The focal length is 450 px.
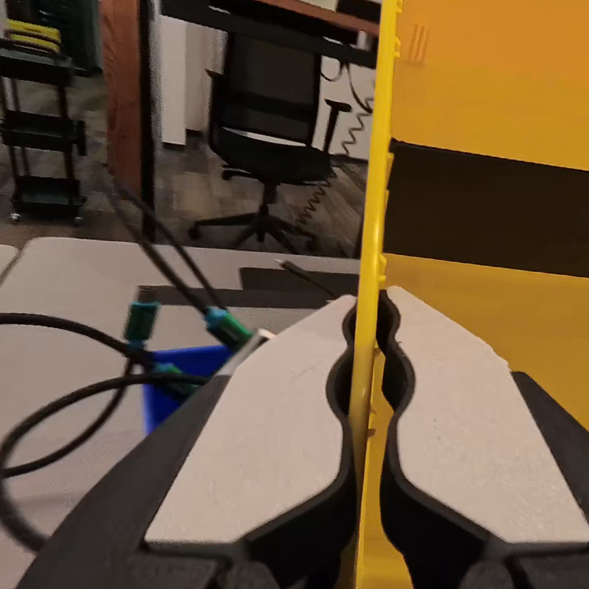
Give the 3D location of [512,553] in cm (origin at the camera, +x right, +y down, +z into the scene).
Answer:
(3.0, 3.6, 5.4)

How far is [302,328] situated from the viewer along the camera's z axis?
0.355 ft

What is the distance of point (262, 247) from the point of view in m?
2.497

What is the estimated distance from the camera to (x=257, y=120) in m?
2.349

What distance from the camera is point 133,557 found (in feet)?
0.208

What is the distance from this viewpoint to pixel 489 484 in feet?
0.209

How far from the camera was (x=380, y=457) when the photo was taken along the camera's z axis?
0.561 ft

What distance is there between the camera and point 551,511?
0.058 meters

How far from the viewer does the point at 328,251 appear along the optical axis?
265.5 centimetres

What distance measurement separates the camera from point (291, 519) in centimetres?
6.4
